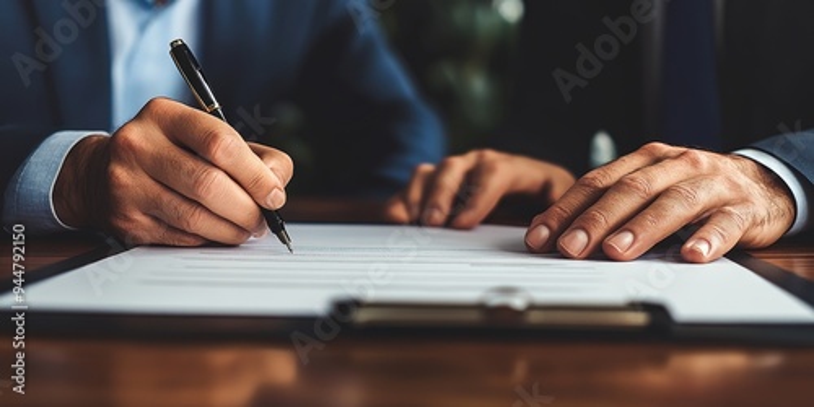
**Question:** Determine the length of the black clipboard clip.
**Answer:** 123mm

